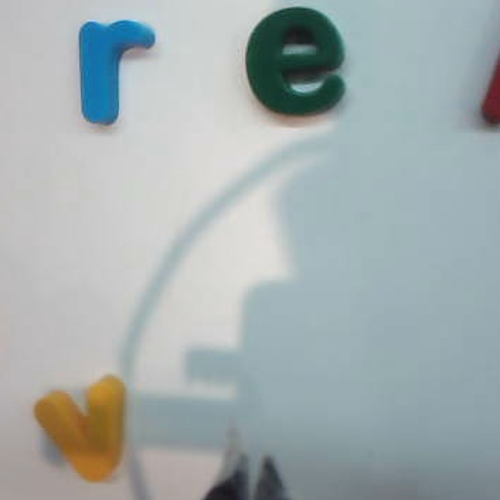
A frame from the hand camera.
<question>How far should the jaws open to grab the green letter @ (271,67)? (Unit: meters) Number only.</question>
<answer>0.021</answer>
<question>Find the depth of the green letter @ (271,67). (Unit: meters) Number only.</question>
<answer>0.144</answer>
